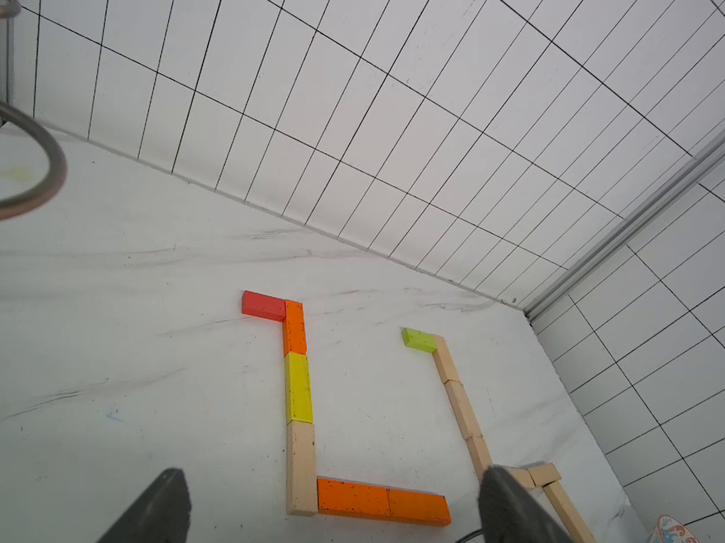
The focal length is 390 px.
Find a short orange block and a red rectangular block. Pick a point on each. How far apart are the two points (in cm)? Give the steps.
Short orange block: pixel (296, 322), depth ≈ 54.5 cm
Red rectangular block: pixel (257, 305), depth ≈ 53.5 cm
Offset in the image plane ≈ 5.7 cm
Depth offset = 54.5 - 53.5 = 1.0 cm
Straight-line distance = √(offset in the image plane² + depth offset²) = √(5.7² + 1.0²) = 5.8 cm
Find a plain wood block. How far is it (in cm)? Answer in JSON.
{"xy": [564, 504], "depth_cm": 58.0}
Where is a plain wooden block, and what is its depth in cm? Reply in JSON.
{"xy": [300, 430], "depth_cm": 44.4}
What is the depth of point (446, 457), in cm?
54.7
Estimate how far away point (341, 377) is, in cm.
54.5
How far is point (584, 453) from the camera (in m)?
0.719
